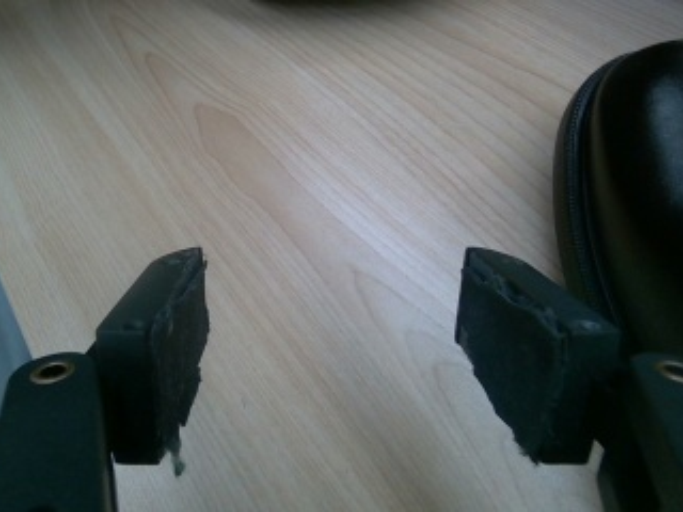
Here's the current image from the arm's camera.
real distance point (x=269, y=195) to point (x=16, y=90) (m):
0.192
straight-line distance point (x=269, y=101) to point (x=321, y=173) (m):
0.055
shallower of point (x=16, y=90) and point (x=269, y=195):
point (x=269, y=195)
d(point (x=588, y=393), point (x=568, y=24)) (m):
0.219
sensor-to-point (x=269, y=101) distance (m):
0.235
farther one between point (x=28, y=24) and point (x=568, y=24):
point (x=28, y=24)
